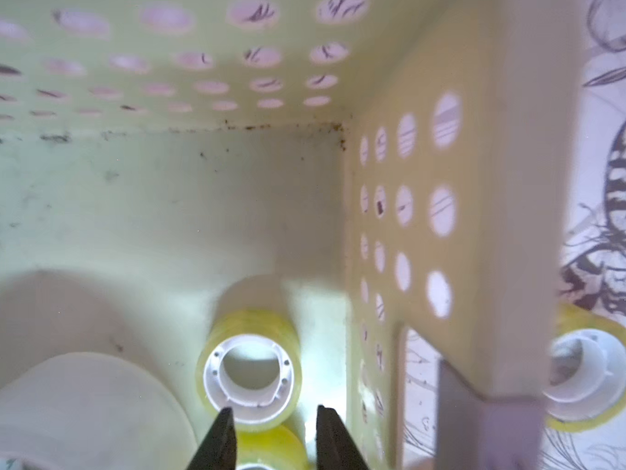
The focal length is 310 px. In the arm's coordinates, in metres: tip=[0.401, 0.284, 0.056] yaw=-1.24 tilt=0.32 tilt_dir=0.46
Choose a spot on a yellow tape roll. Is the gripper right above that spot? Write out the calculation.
Yellow tape roll: at (256, 329)
Spot straight below the gripper: (282, 374)
Gap right in the picture ≈ -0.010 m
Gap up in the picture ≈ 0.017 m
Picture right, in the arm's axes = (cos(yaw), sin(yaw)) = (cos(-1.24), sin(-1.24)) = (0.325, -0.946)
Picture up, in the arm's axes = (-sin(yaw), cos(yaw)) = (0.946, 0.325)
Move = gap right × picture right + gap up × picture up = -0.010 × (0.325, -0.946) + 0.017 × (0.946, 0.325) = (0.013, 0.015) m
Goal = tip + move = (0.401, 0.284) + (0.013, 0.015) = (0.414, 0.299) m
Length of the move = √(0.013² + 0.015²) = 0.01985 m
Lined up (within 0.02 m)? 0.01985 < 0.02, so yes
